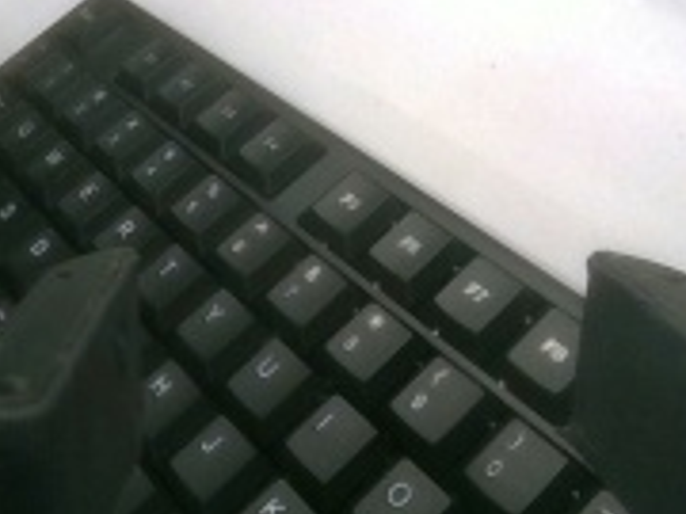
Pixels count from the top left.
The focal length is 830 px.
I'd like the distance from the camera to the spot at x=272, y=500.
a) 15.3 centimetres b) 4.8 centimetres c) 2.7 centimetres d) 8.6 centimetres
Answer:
a
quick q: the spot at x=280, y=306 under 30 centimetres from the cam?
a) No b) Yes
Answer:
b
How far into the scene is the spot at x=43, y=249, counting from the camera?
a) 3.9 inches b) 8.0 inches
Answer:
b
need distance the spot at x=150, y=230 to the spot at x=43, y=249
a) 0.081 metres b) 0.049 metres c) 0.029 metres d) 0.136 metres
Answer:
c
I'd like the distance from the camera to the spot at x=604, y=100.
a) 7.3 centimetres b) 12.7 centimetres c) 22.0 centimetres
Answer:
c
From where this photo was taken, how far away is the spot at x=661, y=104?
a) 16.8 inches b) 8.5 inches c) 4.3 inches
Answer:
b
